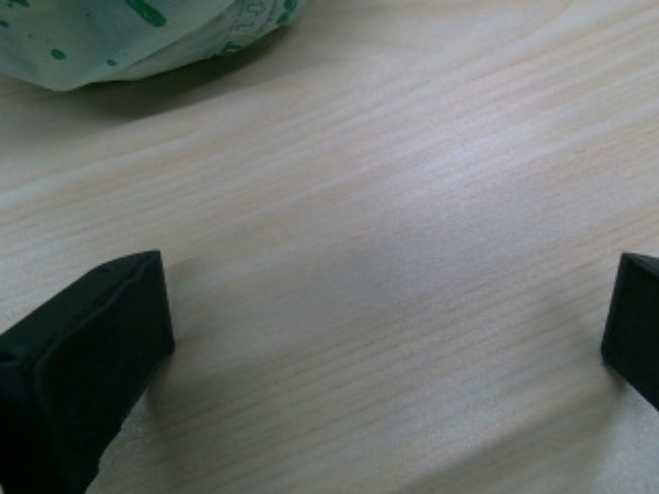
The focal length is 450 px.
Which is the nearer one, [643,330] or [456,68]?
[643,330]

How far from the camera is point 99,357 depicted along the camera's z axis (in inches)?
2.68

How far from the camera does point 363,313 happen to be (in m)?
0.100

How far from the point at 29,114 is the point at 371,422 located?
0.125 m

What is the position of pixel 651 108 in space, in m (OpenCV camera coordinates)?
(0.093, -0.040, 0.124)

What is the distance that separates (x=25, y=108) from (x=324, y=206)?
0.092 meters

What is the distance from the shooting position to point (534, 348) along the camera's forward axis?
0.313ft

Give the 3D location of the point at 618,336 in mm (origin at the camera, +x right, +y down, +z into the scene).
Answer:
(54, 17, 81)

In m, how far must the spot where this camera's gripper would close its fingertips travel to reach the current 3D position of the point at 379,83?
0.057

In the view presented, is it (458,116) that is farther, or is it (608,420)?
(458,116)

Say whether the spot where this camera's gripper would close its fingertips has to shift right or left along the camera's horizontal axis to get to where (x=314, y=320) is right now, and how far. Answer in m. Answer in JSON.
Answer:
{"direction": "left", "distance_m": 0.018}

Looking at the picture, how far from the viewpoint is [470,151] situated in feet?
0.389

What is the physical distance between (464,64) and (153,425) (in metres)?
0.126

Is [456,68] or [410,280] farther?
[456,68]

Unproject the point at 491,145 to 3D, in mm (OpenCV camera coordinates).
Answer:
(44, -28, 119)

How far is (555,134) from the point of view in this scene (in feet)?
0.395

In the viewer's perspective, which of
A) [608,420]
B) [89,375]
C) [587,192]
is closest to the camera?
[89,375]

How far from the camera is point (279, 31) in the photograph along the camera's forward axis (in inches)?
5.53

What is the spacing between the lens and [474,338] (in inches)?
3.81

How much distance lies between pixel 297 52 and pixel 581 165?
0.088 metres

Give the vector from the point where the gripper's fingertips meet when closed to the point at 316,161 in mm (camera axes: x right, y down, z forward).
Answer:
(-18, -29, 7)

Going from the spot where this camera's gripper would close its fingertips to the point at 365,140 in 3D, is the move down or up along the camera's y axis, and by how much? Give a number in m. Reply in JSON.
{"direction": "up", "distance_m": 0.035}

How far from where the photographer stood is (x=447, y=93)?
5.03 inches

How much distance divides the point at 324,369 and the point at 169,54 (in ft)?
0.277

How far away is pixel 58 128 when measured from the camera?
126 mm

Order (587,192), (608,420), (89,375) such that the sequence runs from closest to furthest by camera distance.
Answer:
1. (89,375)
2. (608,420)
3. (587,192)
